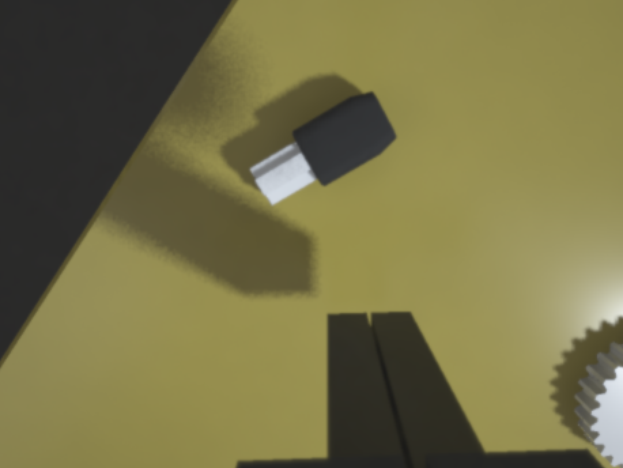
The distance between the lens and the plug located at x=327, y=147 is eleven centimetres.
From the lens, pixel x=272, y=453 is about fifteen centimetres away.
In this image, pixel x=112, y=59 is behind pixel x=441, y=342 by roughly seventy-five centimetres.
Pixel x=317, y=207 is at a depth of thirteen centimetres.
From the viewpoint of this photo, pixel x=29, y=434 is fifteen centimetres away.
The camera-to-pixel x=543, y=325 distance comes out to fourteen centimetres.
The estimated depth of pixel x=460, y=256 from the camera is thirteen centimetres.
